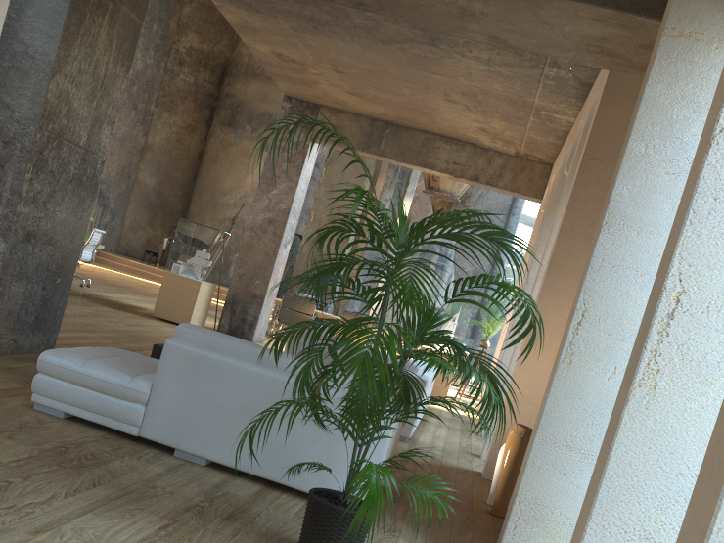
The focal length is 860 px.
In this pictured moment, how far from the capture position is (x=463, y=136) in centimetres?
1290

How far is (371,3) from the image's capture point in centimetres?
662

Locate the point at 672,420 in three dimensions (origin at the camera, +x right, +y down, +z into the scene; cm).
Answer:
(83, 40, 230)

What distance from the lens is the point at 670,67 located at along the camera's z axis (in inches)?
168

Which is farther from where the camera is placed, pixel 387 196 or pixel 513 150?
pixel 387 196

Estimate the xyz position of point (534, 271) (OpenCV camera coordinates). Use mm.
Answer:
(2018, 11, 10208)

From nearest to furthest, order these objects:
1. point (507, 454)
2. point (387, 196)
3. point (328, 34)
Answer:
point (507, 454) < point (328, 34) < point (387, 196)

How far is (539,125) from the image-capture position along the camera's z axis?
11.1 meters

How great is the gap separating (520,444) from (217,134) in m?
24.3

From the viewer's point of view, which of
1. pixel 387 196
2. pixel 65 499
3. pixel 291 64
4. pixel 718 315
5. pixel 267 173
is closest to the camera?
pixel 718 315

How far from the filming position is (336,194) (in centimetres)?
2057

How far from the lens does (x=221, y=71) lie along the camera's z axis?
2962 cm

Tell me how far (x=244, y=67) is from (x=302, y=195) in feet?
50.6

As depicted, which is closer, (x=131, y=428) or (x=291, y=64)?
(x=131, y=428)

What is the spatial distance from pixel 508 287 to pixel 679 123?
4.63ft

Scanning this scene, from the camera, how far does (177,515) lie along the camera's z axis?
3645mm

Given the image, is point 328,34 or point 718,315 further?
point 328,34

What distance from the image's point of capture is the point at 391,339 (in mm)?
3275

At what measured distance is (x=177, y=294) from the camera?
501 inches

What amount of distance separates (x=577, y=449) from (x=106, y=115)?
4.56 metres

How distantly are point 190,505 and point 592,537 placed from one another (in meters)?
2.12

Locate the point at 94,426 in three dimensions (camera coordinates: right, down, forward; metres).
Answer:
(-1.54, 0.89, 4.83)

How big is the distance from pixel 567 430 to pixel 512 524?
543 millimetres
